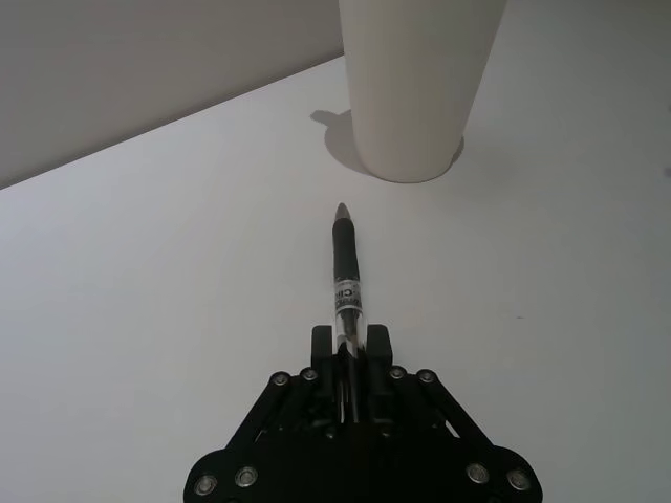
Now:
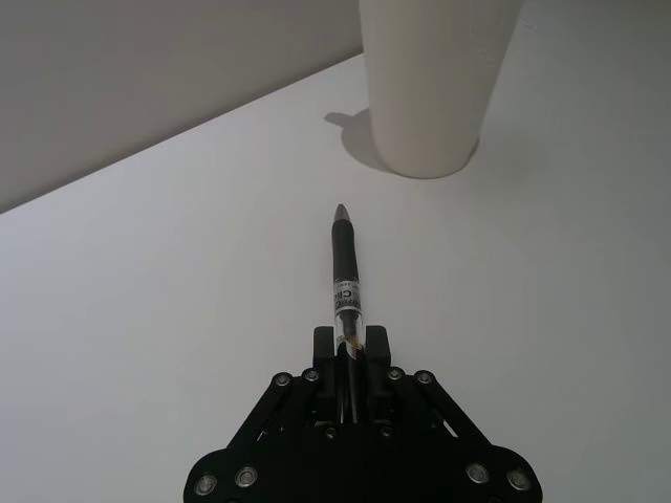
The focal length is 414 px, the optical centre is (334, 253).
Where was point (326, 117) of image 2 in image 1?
[312, 115]
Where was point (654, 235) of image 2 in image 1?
[635, 248]
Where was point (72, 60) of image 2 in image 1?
[50, 50]
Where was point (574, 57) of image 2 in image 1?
[569, 60]
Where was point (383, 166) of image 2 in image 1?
[366, 168]
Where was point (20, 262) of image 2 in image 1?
out of view
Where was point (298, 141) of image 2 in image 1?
[282, 140]
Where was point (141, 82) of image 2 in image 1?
[123, 74]
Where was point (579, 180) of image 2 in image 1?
[564, 189]
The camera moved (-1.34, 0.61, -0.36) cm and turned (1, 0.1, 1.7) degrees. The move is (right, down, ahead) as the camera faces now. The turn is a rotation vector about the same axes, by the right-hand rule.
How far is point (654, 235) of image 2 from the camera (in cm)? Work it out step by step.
Match in image 1: (635, 248)
Lens distortion: small
Corrected for the turn = (635, 248) rotated by (-1, -0.1, -1.7) degrees = (634, 246)
Disparity in x = 634 − 654 = -20 px
Pixels from centre = 634 − 334 = 300 px
Depth = (focal length × move right − pixels from centre × move ahead) ÷ disparity = (414 × (-1.34) − 300 × (-0.36)) ÷ (-20) = (-554.76 − (-108)) ÷ (-20) = -446.76 ÷ (-20) = 22.3 cm
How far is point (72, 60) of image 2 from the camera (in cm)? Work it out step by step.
Match in image 1: (50, 50)
Lens distortion: small
Corrected for the turn = (50, 50) rotated by (-1, -0.1, -1.7) degrees = (46, 67)
Disparity in x = 46 − 72 = -26 px
Pixels from centre = 46 − 334 = -288 px
Depth = (focal length × move right − pixels from centre × move ahead) ÷ disparity = (414 × (-1.34) − (-288) × (-0.36)) ÷ (-26) = (-554.76 − 103.68) ÷ (-26) = -658.44 ÷ (-26) = 25.3 cm
